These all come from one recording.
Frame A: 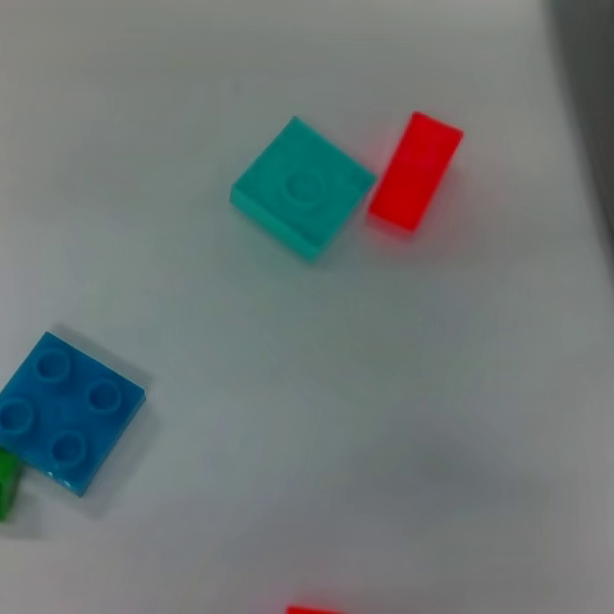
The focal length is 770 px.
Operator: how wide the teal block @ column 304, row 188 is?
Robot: 31 millimetres
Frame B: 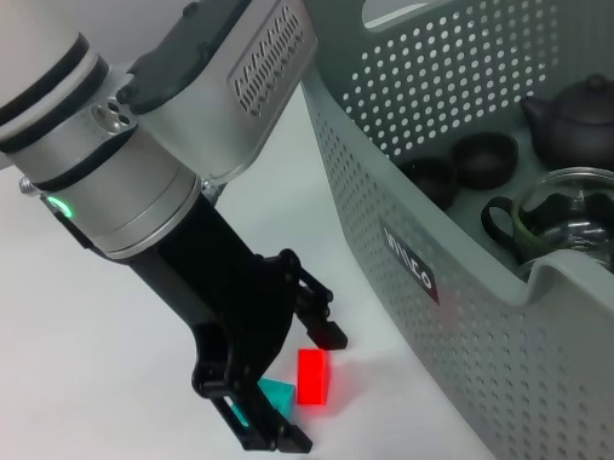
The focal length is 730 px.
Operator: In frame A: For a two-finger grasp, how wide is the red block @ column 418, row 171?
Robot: 16 millimetres
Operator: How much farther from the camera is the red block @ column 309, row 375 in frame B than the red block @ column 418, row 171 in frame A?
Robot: 189 millimetres
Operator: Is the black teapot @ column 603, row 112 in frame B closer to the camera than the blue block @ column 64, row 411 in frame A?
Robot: nope
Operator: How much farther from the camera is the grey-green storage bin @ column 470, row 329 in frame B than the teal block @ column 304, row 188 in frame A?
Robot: 86 millimetres
